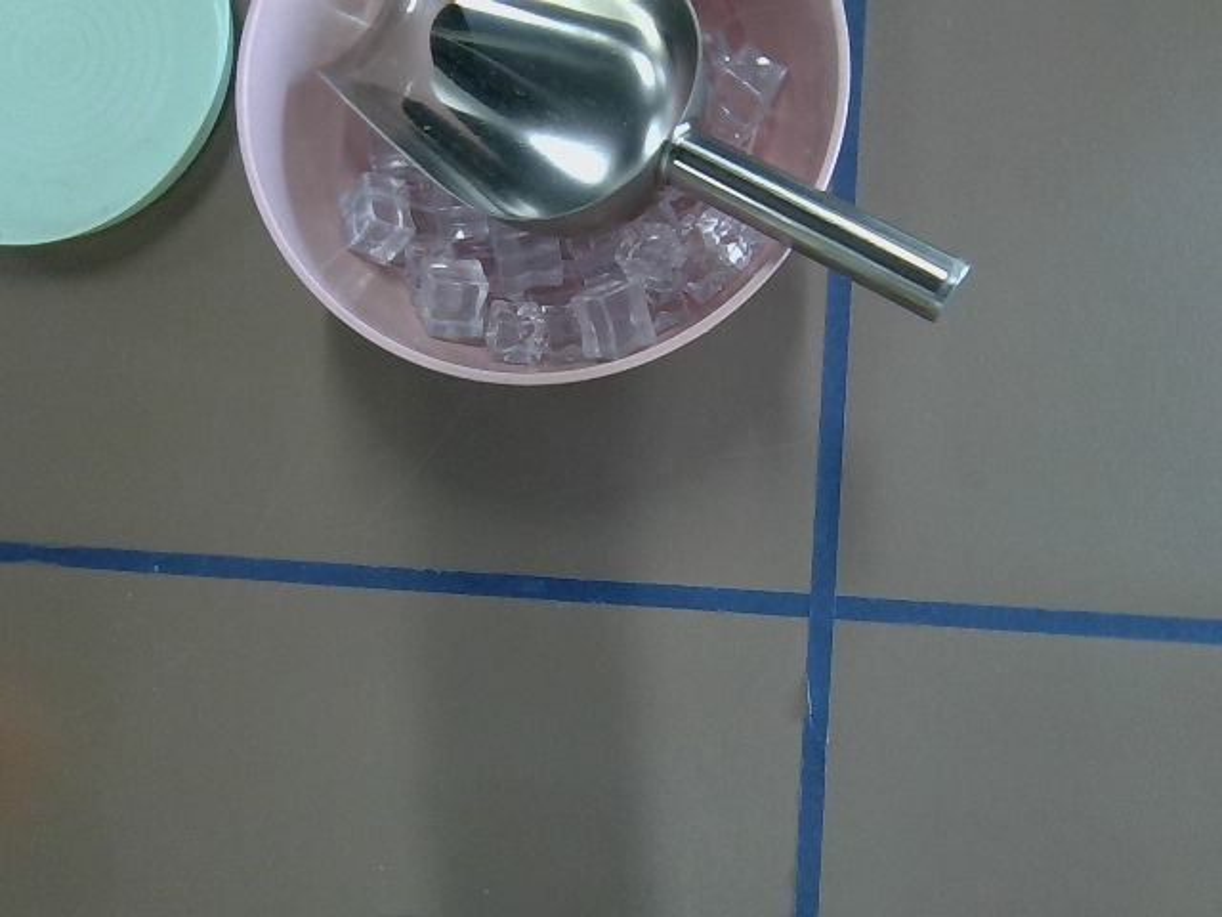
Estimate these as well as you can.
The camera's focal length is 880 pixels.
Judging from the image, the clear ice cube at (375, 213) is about 4 cm long.
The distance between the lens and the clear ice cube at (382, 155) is 34 cm.
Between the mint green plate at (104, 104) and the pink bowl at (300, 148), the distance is 15 cm.
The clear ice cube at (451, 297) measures 3 cm across.
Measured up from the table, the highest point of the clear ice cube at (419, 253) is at 5 cm.
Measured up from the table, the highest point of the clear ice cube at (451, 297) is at 5 cm.
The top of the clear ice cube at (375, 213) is 6 cm above the table.
